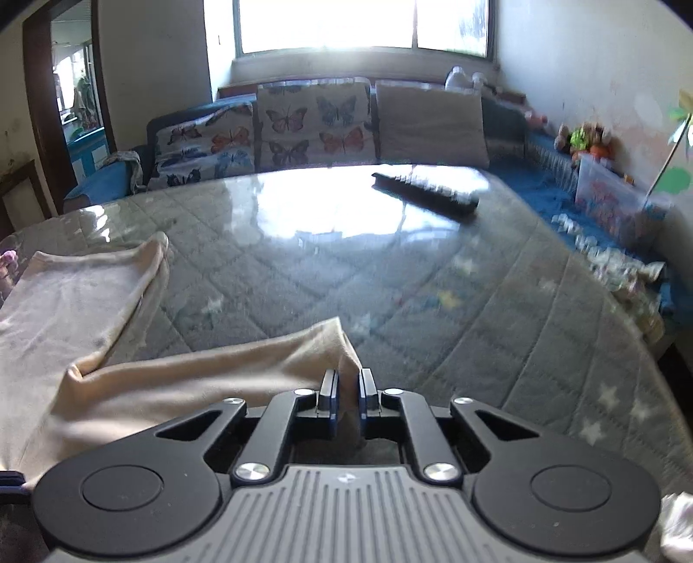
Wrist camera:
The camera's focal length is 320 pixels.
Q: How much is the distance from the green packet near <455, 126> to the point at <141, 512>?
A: not found
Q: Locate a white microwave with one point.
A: can't see any white microwave
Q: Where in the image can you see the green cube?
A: green cube not found
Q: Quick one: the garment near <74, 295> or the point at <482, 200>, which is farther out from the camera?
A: the point at <482, 200>
